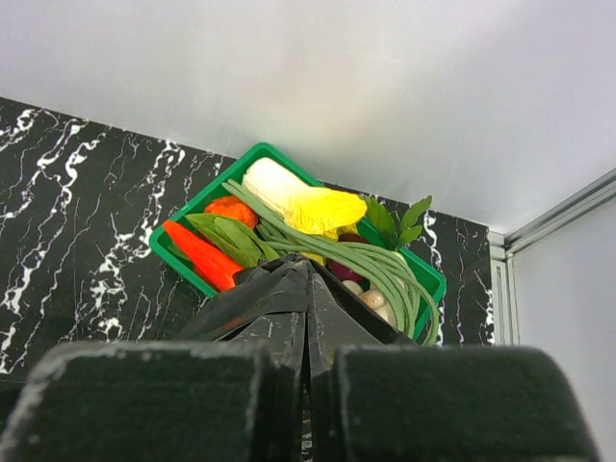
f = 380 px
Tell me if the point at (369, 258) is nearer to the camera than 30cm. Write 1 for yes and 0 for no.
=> 0
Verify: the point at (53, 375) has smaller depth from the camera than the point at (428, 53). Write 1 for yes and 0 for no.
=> 1
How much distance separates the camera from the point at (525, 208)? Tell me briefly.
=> It's 65.2cm away.
